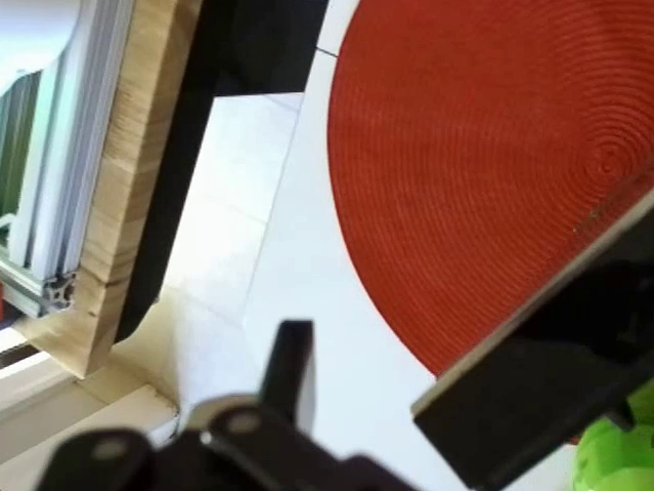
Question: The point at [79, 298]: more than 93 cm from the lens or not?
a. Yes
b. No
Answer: b. No

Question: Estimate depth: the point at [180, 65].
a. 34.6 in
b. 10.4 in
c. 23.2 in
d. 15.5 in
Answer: c. 23.2 in

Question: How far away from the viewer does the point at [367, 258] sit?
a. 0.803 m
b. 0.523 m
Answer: b. 0.523 m

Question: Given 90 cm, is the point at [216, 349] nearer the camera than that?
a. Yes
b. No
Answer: b. No

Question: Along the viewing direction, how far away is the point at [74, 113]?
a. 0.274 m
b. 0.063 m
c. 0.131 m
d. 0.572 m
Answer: d. 0.572 m

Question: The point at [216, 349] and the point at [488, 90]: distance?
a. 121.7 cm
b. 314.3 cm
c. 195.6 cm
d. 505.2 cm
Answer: a. 121.7 cm

